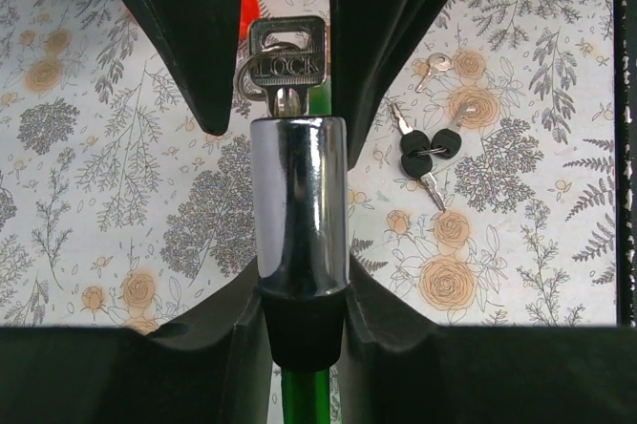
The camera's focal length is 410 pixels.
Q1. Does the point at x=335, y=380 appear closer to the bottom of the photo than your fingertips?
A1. Yes.

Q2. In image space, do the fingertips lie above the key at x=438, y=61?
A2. No.

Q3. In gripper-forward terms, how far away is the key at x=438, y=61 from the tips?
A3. 24.0cm.

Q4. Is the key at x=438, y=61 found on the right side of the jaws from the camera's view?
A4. Yes.

